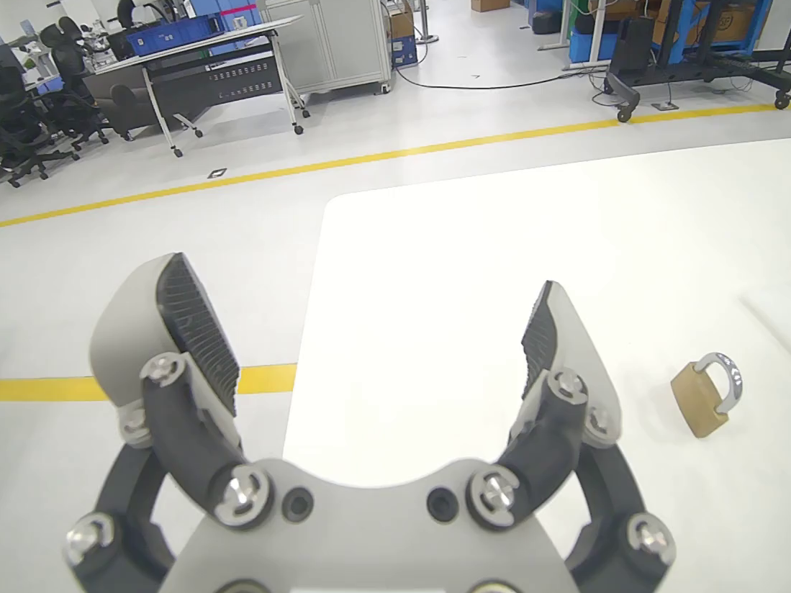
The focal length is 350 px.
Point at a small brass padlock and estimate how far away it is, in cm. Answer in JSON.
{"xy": [699, 400], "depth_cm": 23.0}
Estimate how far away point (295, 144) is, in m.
2.45
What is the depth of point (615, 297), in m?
0.33
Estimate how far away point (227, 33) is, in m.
2.23
